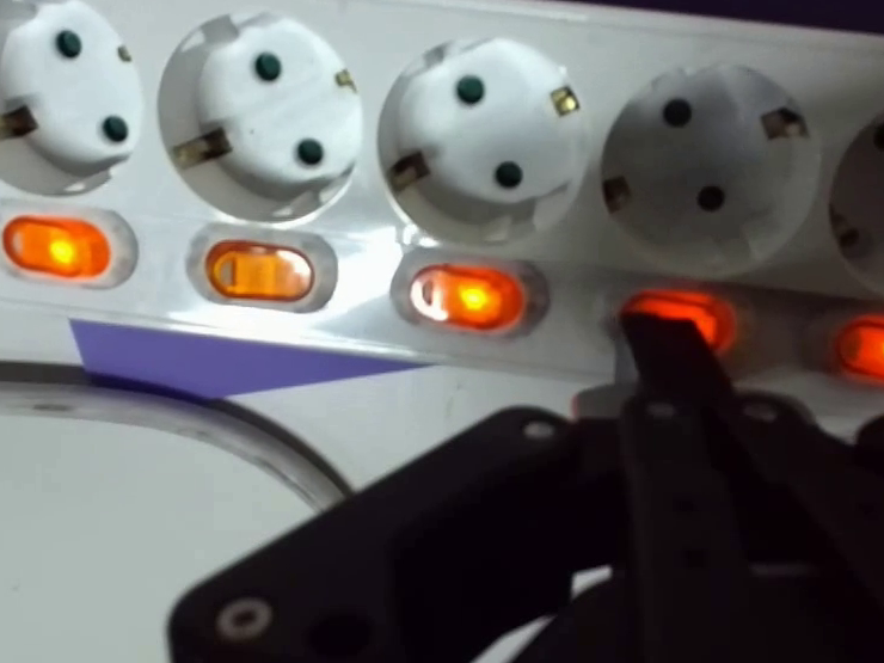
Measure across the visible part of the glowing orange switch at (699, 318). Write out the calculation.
Physical size ≈ 2.0 cm
Opposite edges: (642, 291), (735, 335)
Size in the image = sqrt((735 - 642)^2 + (335 - 291)^2) = 103 px
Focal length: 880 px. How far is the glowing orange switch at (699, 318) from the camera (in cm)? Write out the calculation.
Distance from the camera = focal length * physical size / size in the image = 880 * 2.0 / 103 = 17.1 cm
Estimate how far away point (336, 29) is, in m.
0.16
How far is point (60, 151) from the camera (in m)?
0.18
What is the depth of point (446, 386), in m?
0.22
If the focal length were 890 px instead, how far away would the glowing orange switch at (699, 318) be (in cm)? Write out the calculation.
Distance from the camera = focal length * physical size / size in the image = 890 * 2.0 / 103 = 17.3 cm
